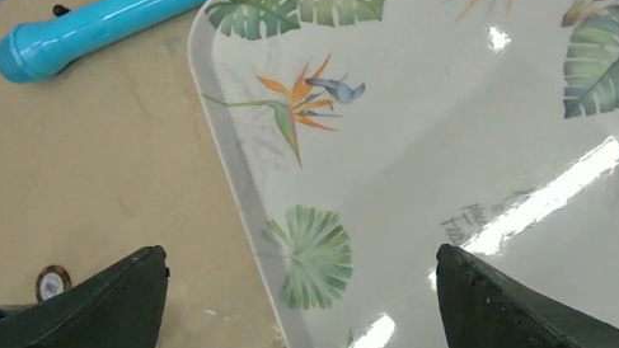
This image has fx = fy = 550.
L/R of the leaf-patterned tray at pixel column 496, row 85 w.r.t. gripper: right
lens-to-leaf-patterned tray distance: 33.0 cm
